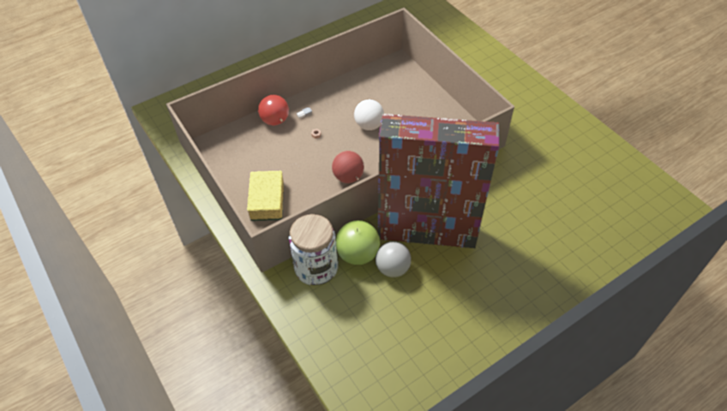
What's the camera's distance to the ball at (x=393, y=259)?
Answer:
1.15 m
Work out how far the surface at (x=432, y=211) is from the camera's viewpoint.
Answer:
1.16 m
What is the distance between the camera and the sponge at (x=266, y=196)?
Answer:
1.27 m
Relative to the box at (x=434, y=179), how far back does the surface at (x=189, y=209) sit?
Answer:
0.83 m
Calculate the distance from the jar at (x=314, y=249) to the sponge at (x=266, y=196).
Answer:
0.23 m
